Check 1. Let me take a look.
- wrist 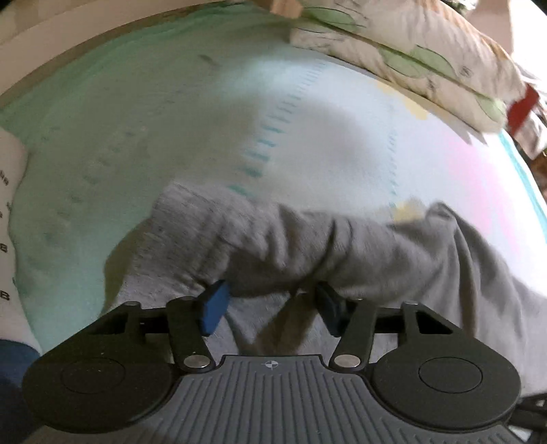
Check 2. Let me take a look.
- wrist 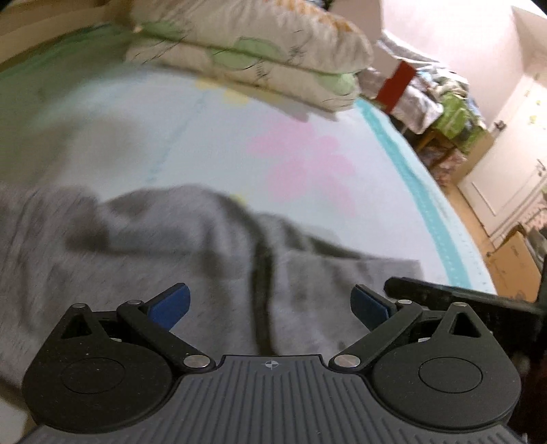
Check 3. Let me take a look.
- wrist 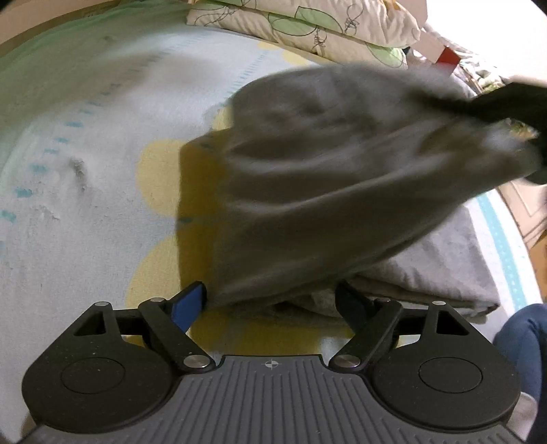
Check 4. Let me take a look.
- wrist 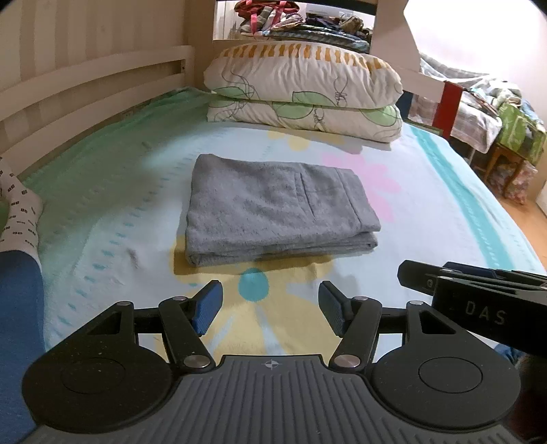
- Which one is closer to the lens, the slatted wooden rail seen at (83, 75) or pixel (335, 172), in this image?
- Pixel (335, 172).
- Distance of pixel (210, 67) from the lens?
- Approximately 68.8 cm.
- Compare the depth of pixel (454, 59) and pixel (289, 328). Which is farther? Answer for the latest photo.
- Pixel (454, 59).
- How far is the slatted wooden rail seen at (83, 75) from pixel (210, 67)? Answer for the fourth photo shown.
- Approximately 42.2 cm.
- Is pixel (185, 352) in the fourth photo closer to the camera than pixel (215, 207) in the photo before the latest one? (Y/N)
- Y.
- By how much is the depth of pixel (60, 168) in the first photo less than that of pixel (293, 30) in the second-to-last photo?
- 32.9 cm.
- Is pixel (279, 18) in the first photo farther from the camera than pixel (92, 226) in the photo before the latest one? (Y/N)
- Y.
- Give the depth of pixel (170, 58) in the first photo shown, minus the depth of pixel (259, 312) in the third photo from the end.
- 9.6 cm.
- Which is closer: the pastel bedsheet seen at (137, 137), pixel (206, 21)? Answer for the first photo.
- The pastel bedsheet seen at (137, 137).
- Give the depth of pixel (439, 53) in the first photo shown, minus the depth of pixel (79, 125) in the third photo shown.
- 19.6 cm.
